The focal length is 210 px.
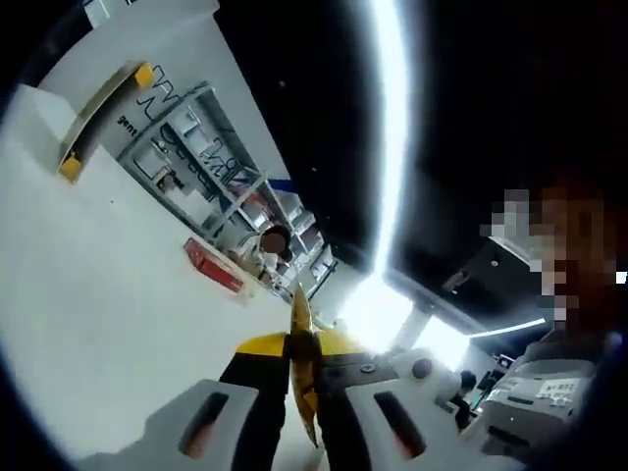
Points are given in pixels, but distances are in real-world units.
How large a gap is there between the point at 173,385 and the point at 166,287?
0.238 meters

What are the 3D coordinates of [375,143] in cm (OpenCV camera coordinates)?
(82.0, -119.2, 233.8)

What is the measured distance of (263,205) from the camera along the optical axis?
3.519m

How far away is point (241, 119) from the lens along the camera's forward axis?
2545 mm

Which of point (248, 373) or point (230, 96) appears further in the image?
point (230, 96)

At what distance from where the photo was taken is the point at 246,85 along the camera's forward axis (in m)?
2.286

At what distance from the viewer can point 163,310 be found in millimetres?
255

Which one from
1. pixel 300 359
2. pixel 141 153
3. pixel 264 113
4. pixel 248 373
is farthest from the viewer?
pixel 264 113

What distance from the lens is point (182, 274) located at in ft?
1.502

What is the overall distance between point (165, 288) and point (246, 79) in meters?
3.178

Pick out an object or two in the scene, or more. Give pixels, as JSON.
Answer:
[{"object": "thin yellow coffee pouch", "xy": [299, 324]}]

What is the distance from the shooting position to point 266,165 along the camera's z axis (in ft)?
11.039

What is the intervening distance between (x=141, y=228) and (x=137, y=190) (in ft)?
1.435

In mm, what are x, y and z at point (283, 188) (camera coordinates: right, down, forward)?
(-523, -973, 3978)

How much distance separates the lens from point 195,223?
2330 mm

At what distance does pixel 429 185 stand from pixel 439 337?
3.438m

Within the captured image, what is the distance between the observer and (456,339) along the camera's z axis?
338.6cm

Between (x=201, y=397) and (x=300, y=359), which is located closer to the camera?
(x=201, y=397)
